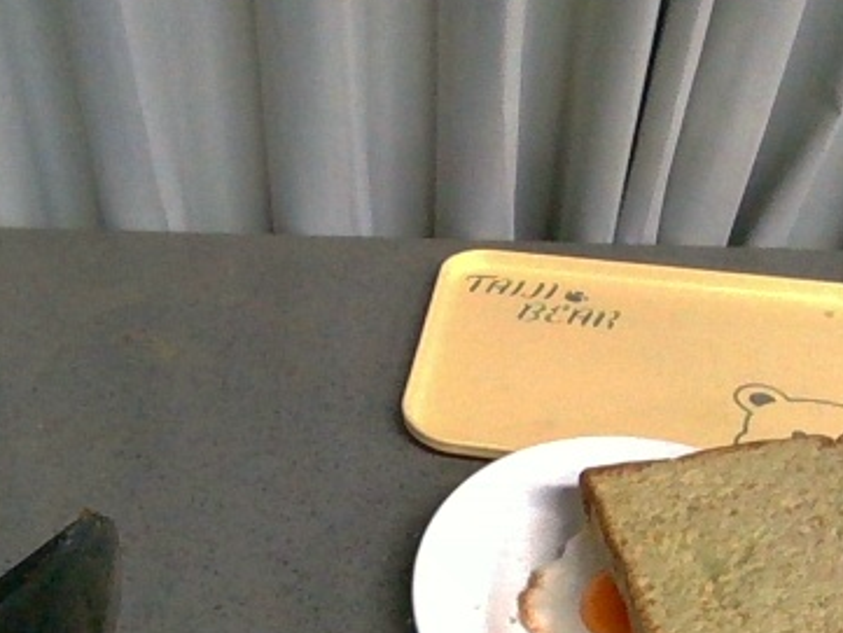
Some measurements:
How far in front of the end effector tip, along its axis, is the fried egg in mm? Use a full sentence.
=> The remaining forward travel before the fingers are even with the fried egg is 206 mm.
In this wrist-cam shot, should you move up or down to point straight at the fried egg? Use a full sentence.
=> In this camera frame, the fingers aim at the fried egg once they move down.
teleop check: sideways distance from claw to the fried egg in mm? Use a full sentence.
=> I need to move sideways to line up with the fried egg, and the move is 69 mm right.
